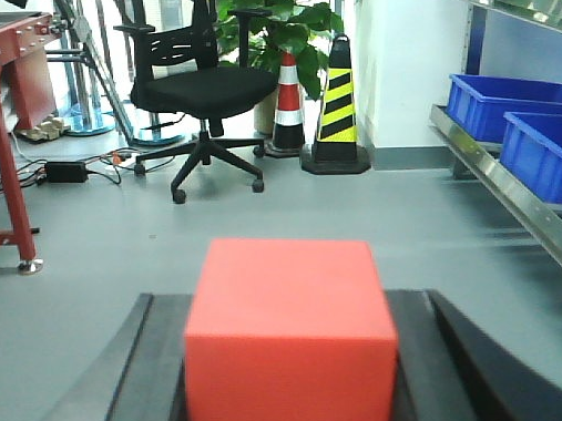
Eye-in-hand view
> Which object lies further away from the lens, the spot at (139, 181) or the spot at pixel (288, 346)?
I'd go with the spot at (139, 181).
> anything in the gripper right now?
Yes, a red block-shaped object is between the dark jaws.
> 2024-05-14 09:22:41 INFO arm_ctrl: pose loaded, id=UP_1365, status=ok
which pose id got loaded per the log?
UP_1365
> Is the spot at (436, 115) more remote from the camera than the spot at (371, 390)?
Yes
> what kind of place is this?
indoor lab or workshop with a grey floor
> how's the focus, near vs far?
close-up is blurry, background is fairly sharp
